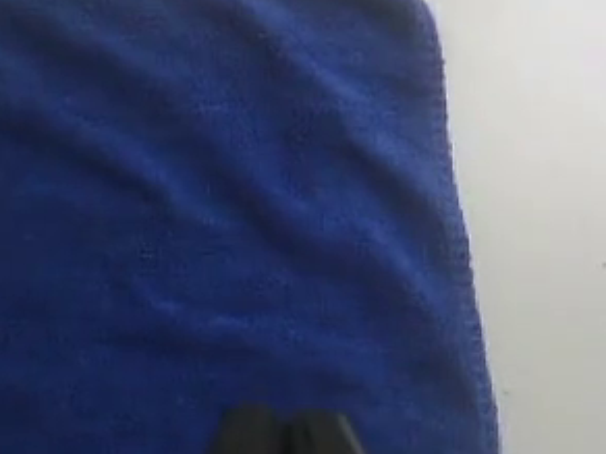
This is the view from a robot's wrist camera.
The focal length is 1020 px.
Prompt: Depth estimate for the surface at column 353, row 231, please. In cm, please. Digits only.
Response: 30.7

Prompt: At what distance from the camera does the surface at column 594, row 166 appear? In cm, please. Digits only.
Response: 33.4

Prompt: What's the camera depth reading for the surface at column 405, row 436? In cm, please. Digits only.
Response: 28.4

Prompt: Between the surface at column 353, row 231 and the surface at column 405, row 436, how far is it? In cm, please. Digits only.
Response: 6.2

